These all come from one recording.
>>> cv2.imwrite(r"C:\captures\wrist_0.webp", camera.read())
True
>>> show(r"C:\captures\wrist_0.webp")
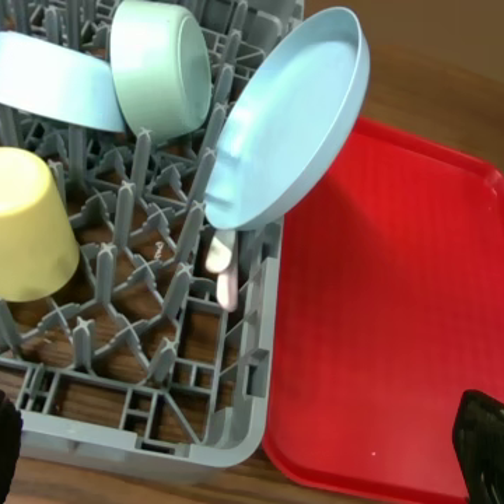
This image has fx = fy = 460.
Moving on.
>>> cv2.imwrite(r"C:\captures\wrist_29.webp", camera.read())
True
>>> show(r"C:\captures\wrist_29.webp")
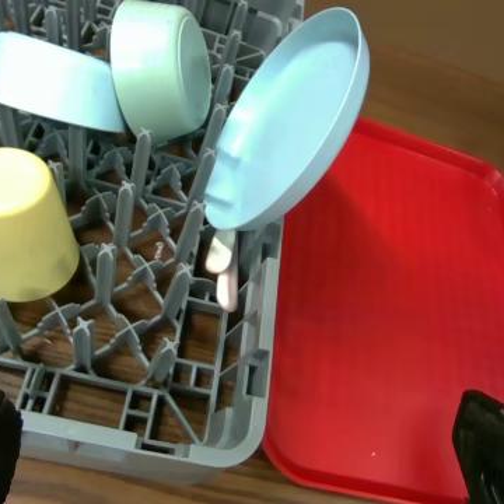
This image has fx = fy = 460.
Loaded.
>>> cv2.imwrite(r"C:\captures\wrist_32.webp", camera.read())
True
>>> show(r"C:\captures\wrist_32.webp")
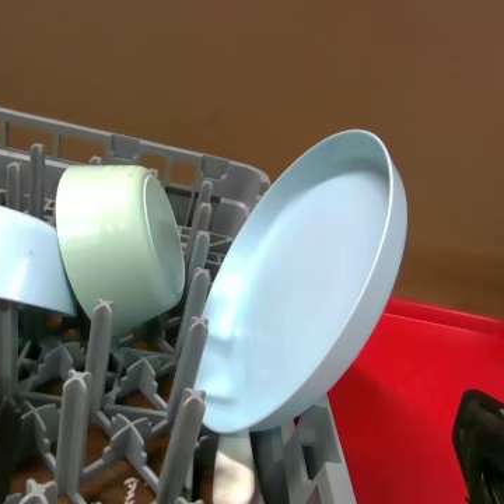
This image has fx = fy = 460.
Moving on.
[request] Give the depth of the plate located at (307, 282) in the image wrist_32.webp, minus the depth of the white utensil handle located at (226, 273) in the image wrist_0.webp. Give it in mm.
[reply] -73 mm.
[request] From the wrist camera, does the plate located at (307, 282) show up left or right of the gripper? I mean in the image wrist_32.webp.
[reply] Right.
